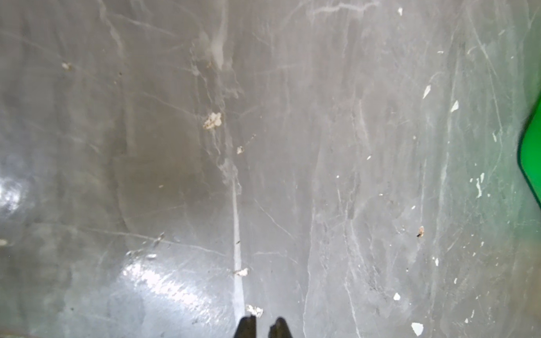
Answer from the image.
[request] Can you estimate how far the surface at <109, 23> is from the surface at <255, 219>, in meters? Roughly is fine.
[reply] Looks like 0.11 m.
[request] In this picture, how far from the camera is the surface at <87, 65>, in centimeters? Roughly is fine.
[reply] Somewhere near 10 cm.
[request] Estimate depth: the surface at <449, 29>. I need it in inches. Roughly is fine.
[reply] 8 in, roughly.
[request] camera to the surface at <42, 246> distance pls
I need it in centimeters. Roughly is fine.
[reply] Around 10 cm.
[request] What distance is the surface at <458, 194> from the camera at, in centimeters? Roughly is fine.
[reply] I'd estimate 26 cm.
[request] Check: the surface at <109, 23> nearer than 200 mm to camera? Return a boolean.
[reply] True
